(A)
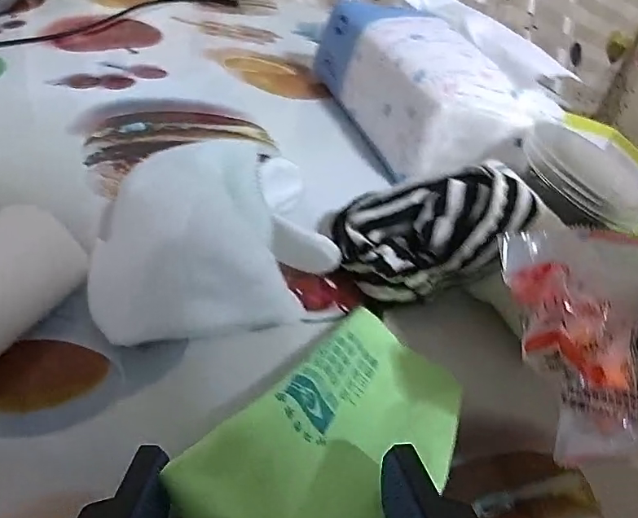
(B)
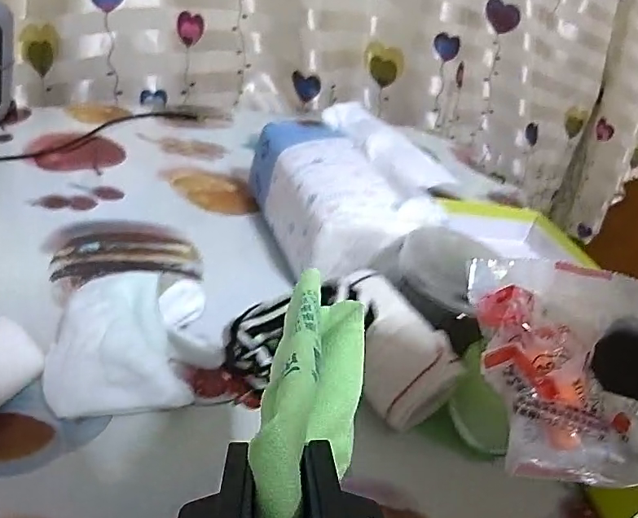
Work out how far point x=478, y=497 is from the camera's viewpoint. 21.0 cm.
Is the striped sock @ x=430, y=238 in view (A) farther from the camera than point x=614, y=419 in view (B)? Yes.
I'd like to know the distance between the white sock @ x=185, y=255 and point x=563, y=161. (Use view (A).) 16.3 cm.
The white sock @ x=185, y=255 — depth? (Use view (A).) 13.3 cm.
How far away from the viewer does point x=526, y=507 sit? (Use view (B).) 21.1 cm.
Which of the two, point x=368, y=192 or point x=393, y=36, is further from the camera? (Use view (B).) Point x=393, y=36.
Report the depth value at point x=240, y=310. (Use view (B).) 27.7 cm.
